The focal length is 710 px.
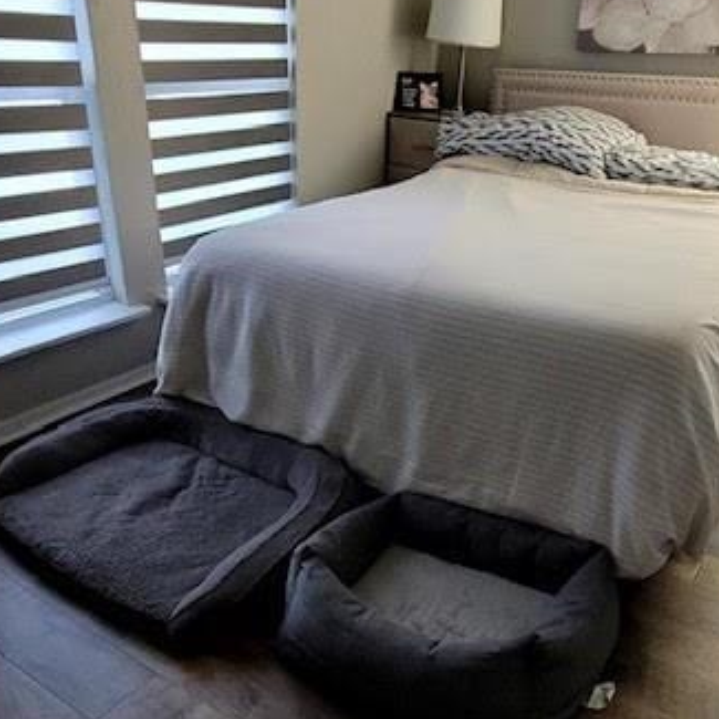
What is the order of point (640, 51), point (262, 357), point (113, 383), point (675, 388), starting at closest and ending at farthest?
point (675, 388), point (262, 357), point (113, 383), point (640, 51)

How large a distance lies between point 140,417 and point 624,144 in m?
2.27

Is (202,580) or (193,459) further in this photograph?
(193,459)

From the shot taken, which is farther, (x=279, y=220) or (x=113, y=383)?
(x=113, y=383)

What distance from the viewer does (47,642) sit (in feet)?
5.41

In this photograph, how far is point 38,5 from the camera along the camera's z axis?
237 cm

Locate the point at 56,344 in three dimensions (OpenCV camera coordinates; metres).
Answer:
(-1.01, -0.05, 2.54)

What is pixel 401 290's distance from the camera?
1.79 metres

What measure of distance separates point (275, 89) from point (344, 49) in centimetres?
48

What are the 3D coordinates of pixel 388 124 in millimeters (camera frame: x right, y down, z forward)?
(169, -1218, 3790)

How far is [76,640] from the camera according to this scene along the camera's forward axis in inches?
65.0

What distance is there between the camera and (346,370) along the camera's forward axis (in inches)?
73.9

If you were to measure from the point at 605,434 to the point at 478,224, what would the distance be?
0.93 meters

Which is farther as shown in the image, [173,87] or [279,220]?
[173,87]

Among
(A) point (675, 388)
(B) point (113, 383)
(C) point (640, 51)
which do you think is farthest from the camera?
(C) point (640, 51)

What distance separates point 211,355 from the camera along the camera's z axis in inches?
86.6

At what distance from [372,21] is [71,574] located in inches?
114

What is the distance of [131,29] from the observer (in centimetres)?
258

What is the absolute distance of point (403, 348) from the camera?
69.2 inches

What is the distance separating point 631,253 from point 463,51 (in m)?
2.40

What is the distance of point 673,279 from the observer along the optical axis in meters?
1.74

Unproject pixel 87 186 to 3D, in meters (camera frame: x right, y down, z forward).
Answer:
(-0.93, -0.59, 2.62)

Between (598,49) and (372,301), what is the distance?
7.92 ft
